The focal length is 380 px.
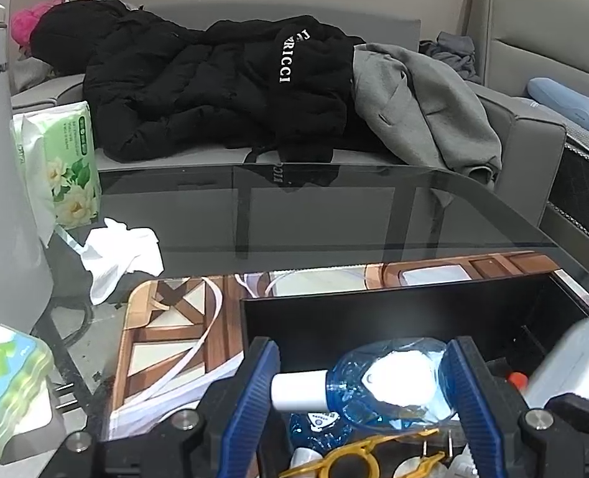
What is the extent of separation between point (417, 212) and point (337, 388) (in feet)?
1.150

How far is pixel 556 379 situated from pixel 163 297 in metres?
0.251

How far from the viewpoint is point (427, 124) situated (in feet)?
2.709

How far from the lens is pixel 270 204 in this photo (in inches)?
16.65

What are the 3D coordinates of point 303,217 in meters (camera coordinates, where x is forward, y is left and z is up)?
(0.397, -0.009, 0.022)

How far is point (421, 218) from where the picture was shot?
40.8 centimetres

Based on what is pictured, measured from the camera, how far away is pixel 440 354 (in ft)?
0.354

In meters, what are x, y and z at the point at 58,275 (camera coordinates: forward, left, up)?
(0.286, 0.208, -0.029)

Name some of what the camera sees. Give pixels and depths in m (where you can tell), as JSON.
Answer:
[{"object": "glass table", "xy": [317, 211]}, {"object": "clear blue bottle", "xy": [392, 380]}, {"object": "tissue pack", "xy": [65, 165], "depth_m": 0.312}, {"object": "printed mat", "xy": [162, 330], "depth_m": 0.242}, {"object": "black box", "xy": [379, 306], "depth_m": 0.173}]

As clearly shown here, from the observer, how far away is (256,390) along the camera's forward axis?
9.8 centimetres

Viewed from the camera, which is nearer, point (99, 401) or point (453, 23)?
point (99, 401)

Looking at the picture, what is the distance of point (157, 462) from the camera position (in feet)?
0.216

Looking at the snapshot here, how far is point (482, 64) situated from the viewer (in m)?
1.193

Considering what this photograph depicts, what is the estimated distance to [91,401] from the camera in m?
0.186

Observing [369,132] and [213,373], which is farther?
[369,132]

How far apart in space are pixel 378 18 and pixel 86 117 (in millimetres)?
1199

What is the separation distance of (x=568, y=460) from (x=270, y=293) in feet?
0.788

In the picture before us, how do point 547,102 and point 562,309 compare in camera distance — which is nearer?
point 562,309
